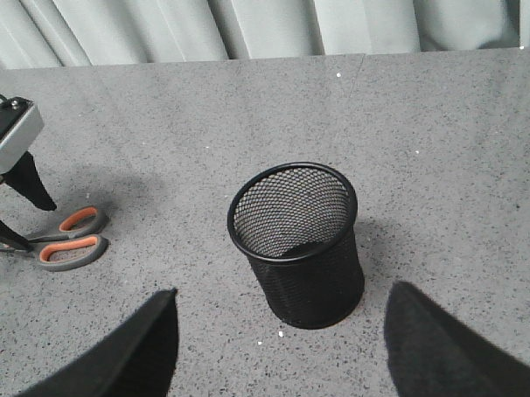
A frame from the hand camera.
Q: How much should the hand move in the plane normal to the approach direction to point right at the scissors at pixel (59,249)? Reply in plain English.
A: The alignment correction needed for the scissors at pixel (59,249) in the tool frame is 227mm to the left and 132mm down.
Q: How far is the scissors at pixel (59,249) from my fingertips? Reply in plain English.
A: The scissors at pixel (59,249) is located 401mm from the end effector's fingertips.
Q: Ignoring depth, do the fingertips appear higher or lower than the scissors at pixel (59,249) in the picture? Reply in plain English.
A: The fingertips are lower in the picture.
